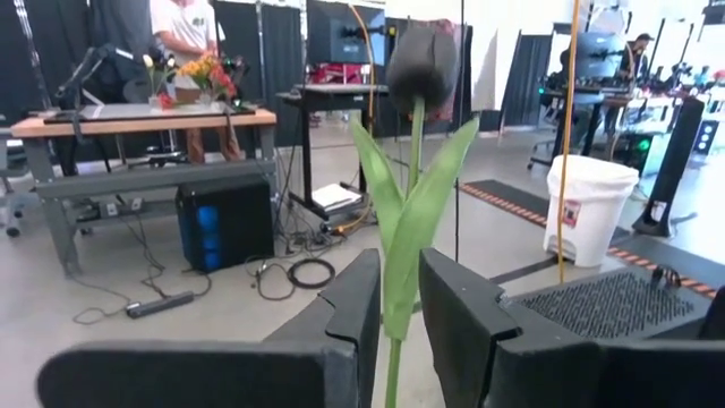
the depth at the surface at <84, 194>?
Approx. 1.96 meters.
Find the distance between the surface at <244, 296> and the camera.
Approx. 1.89 meters.
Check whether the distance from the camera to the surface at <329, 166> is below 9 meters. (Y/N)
Y.
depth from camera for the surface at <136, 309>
Approx. 1.73 meters.
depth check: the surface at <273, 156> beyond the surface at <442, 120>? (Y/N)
N.
